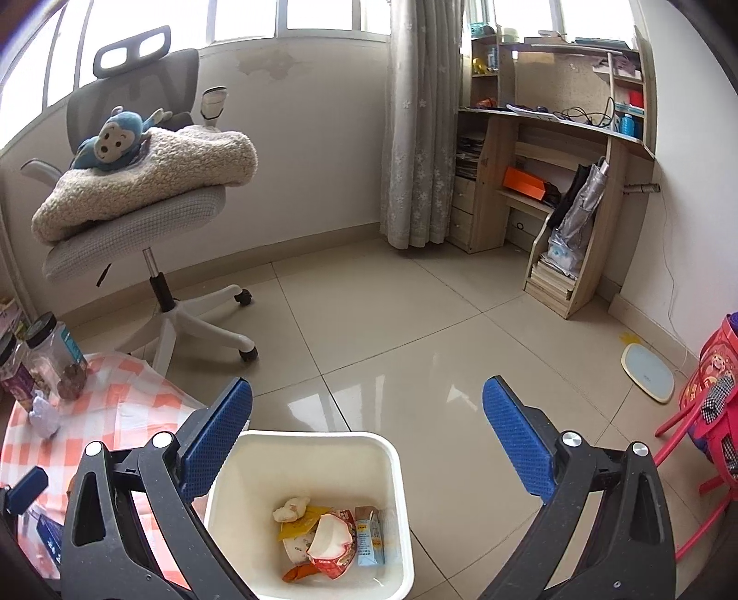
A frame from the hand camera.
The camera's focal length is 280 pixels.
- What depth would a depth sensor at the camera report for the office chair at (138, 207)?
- approximately 0.393 m
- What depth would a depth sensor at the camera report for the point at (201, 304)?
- approximately 0.836 m
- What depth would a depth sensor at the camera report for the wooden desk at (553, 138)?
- approximately 0.952 m
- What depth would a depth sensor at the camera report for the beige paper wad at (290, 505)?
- approximately 0.402 m
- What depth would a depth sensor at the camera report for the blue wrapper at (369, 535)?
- approximately 0.361 m
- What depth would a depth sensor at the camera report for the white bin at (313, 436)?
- approximately 0.322 m
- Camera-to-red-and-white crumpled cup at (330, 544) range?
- approximately 0.326 m
